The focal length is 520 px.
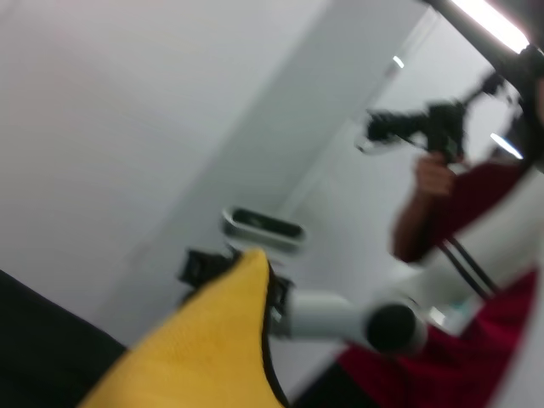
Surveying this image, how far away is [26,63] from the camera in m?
0.75

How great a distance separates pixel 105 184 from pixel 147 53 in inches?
8.42

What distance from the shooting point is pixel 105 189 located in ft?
2.68

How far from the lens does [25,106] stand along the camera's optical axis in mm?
758

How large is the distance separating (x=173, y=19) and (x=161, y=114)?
0.14m

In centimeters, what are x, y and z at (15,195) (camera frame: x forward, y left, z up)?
(77.5, 37.1, 1.5)

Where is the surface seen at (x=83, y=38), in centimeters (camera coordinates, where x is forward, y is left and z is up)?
(76.5, 26.7, 24.6)

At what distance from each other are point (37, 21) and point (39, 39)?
0.02 metres

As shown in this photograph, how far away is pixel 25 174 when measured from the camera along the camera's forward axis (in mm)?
774

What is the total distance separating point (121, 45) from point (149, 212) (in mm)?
263

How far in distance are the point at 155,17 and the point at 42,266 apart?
42.0 cm

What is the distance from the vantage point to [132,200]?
840 mm

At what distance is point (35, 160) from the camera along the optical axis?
0.78m

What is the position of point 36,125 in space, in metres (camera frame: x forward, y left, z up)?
(0.767, 0.336, 0.119)

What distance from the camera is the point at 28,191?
2.558 ft

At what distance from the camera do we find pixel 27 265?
0.80m

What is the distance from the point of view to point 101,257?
0.84 meters

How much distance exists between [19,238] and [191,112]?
326 millimetres
